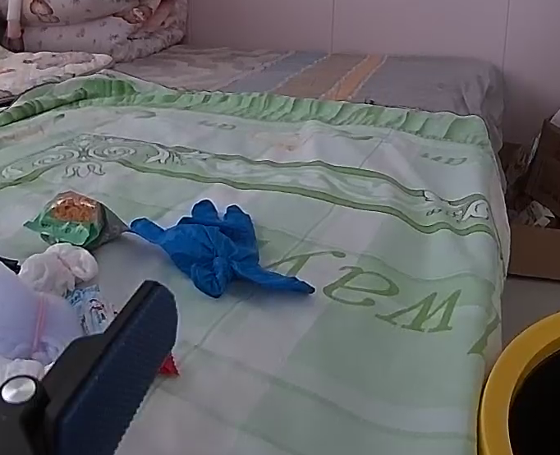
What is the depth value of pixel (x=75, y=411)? Roughly 7.8 centimetres from the viewpoint.
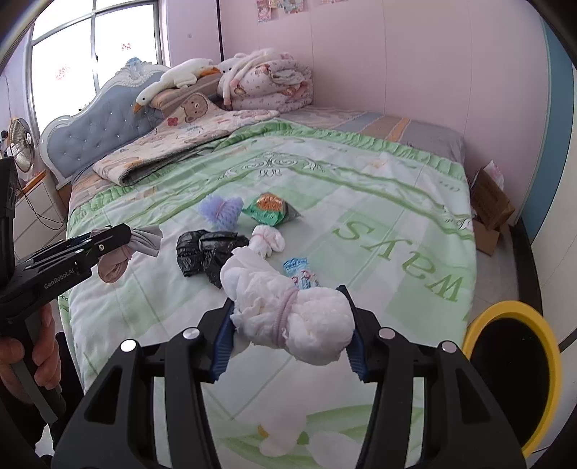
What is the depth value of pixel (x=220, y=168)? Roughly 60.7 centimetres from the viewpoint.
